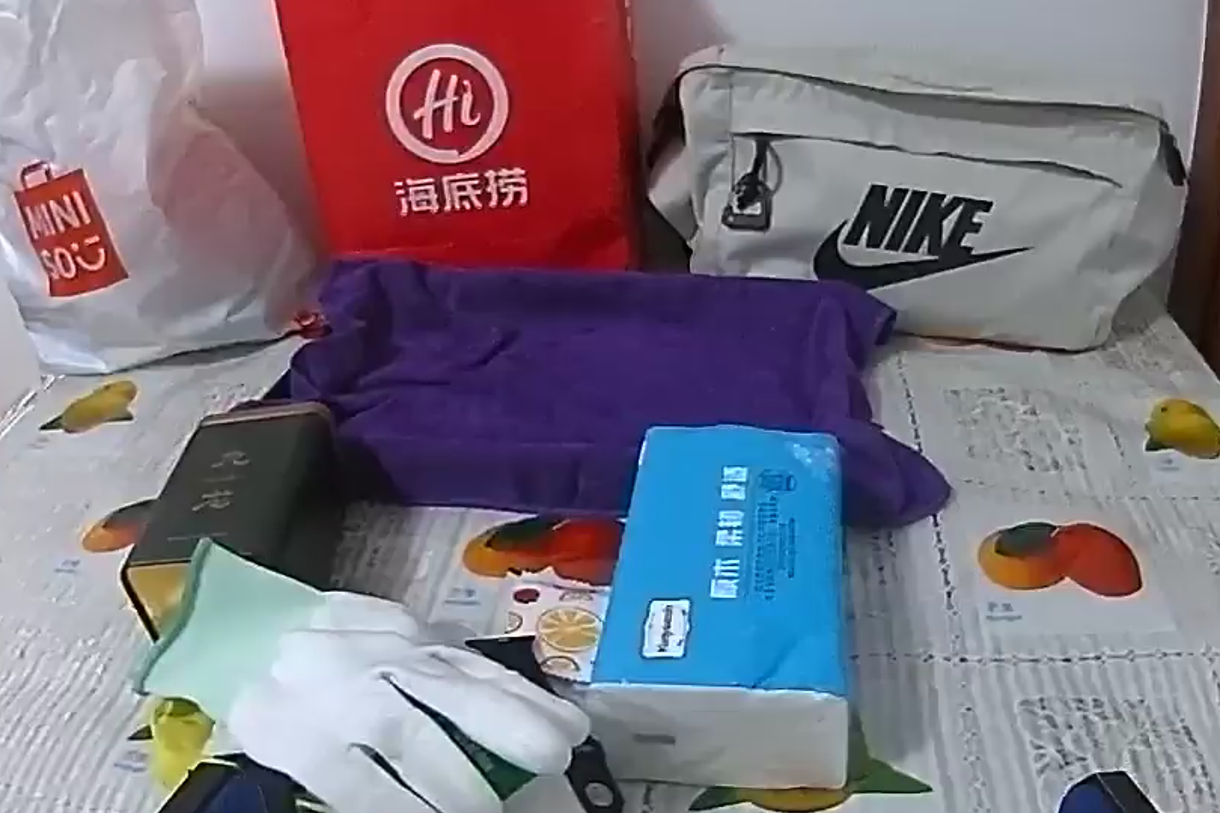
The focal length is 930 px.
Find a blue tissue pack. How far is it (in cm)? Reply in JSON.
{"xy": [722, 669], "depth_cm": 30.7}
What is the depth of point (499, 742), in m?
0.273
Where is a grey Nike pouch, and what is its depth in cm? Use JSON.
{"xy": [999, 207], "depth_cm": 54.8}
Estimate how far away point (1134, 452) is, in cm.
48.8
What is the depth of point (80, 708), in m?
0.368
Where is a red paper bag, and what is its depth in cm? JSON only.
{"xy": [463, 71], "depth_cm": 55.7}
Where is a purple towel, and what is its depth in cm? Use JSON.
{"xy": [496, 390], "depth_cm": 55.9}
